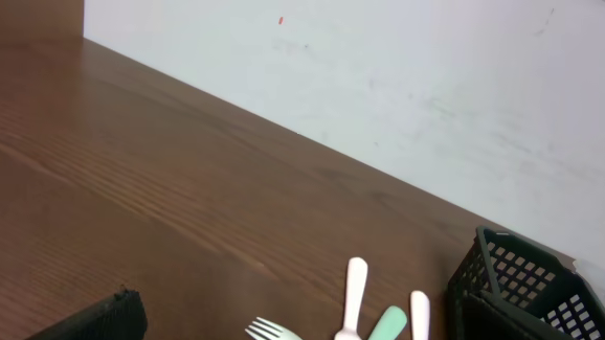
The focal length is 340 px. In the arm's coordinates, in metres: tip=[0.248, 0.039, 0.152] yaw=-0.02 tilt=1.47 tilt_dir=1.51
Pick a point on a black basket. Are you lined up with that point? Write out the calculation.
Black basket: pixel (508, 268)
Going straight down, the gripper lands: below the image
Gap right in the image ≈ 0.291 m
Gap up in the image ≈ 0.210 m
Image right, in the arm's axes = (cos(yaw), sin(yaw)) = (cos(-0.02), sin(-0.02)) = (1.000, -0.020)
Image up, in the arm's axes = (-sin(yaw), cos(yaw)) = (0.020, 1.000)
Move = gap right · image right + gap up · image up = 0.291 · (1.000, -0.020) + 0.210 · (0.020, 1.000) = (0.295, 0.204) m
Goal = tip + move = (0.248, 0.039) + (0.295, 0.204) = (0.543, 0.243) m
Length of the move = √(0.295² + 0.204²) = 0.359 m
Lined up (within 0.02 m)? 0.359 ≥ 0.02, so no
